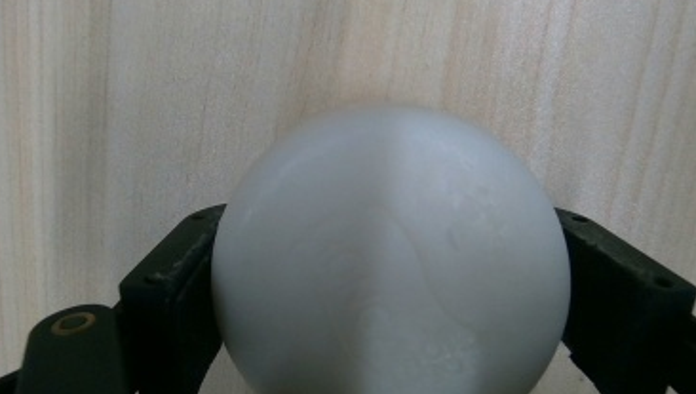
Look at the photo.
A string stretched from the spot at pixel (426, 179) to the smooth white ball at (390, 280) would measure 1.7 cm.
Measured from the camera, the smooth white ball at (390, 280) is 6.5 cm away.
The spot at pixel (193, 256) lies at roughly 7.3 cm from the camera.
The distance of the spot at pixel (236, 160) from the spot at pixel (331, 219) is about 4.9 cm.
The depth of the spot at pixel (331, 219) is 6.5 cm.
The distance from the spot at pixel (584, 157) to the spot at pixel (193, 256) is 9.3 cm.
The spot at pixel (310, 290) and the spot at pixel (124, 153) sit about 7.0 cm from each other.
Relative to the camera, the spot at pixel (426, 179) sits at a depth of 6.5 cm.
